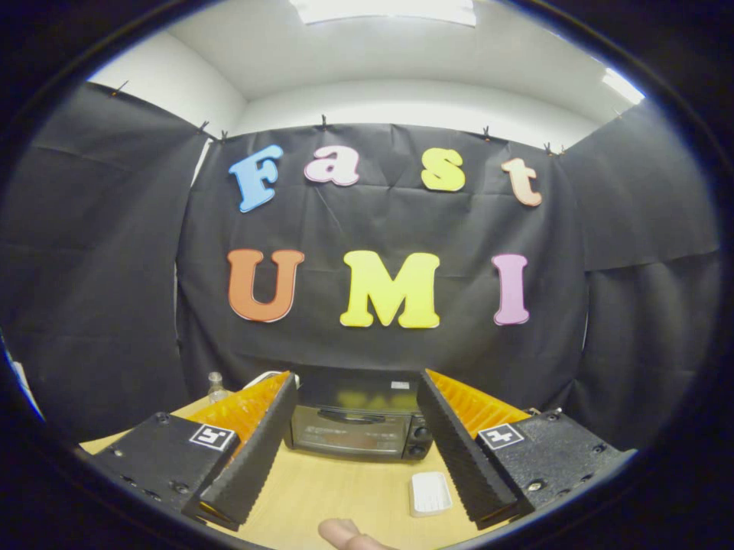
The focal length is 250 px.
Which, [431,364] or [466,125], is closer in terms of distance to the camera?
[431,364]

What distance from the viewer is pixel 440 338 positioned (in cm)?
81.6

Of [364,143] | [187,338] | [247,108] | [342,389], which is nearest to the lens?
[342,389]

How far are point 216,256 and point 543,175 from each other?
1.60 metres

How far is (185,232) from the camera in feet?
2.85

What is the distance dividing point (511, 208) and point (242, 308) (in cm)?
118.5

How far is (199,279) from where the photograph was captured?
2.758 ft

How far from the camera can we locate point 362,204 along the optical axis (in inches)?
35.95

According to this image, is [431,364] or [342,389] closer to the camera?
[342,389]

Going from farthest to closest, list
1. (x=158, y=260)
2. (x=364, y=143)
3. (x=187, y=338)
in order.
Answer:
(x=364, y=143) > (x=187, y=338) > (x=158, y=260)

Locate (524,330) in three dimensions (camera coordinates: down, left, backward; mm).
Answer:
(245, -620, -800)

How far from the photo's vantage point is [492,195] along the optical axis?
0.90m

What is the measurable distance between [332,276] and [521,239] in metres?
0.78

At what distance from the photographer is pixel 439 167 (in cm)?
93.2

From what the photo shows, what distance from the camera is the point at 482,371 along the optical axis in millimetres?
788

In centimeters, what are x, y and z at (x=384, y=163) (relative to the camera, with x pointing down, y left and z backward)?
(-53.8, -7.9, -94.0)

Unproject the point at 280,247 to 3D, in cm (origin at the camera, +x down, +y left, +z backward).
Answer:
(-12.2, 32.8, -88.9)

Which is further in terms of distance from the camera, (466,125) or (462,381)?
(466,125)

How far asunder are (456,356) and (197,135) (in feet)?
5.30

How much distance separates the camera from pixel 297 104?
108.2 cm

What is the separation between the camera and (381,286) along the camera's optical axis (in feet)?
2.82

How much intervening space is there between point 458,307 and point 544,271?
0.44m

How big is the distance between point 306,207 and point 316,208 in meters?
0.04
